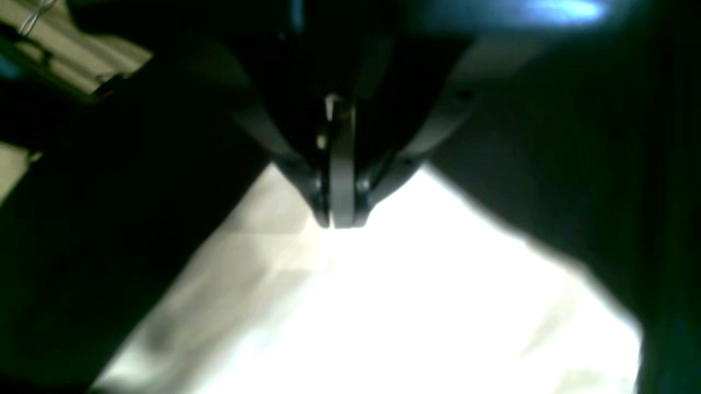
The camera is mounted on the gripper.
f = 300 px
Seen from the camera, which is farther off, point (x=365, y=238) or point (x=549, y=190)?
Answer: I think point (x=549, y=190).
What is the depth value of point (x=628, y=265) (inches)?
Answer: About 7.9in.
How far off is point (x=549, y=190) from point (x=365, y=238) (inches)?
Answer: 5.0in or so.
